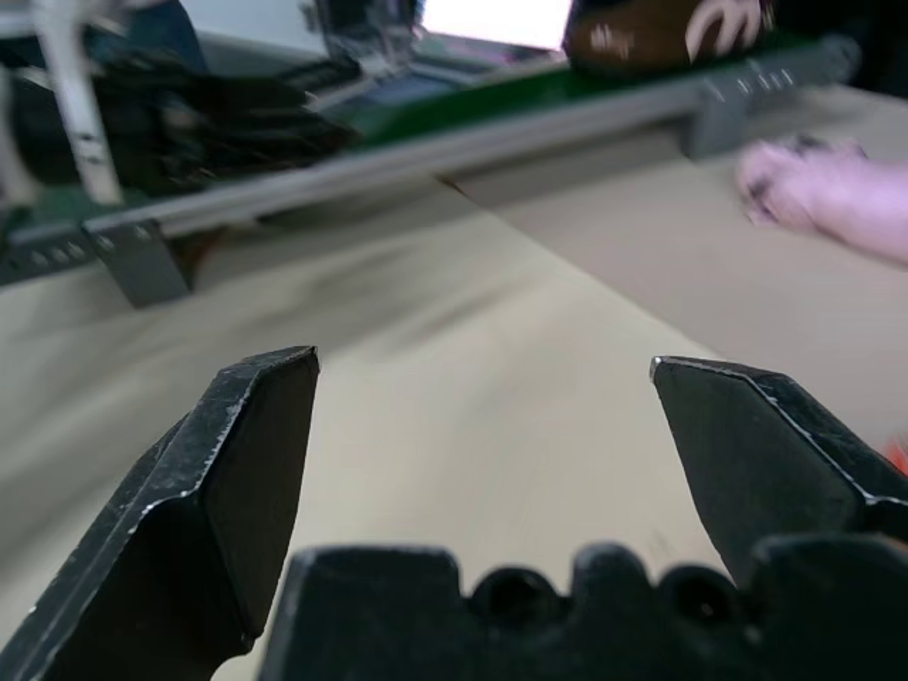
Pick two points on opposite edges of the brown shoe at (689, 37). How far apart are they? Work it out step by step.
True size ≈ 15.2 cm
Opposite edges: (566, 37), (761, 37)
Size in pixels = 761 - 566 = 195 px
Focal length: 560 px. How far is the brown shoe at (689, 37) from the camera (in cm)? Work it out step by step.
Depth = focal length · true size / size in pixels = 560 · 15.2 / 195 = 43.7 cm
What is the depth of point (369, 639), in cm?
4.5
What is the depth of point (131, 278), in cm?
37.6
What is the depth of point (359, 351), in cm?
34.4
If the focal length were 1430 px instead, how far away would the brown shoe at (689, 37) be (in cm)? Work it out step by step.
Depth = focal length · true size / size in pixels = 1430 · 15.2 / 195 = 111.5 cm
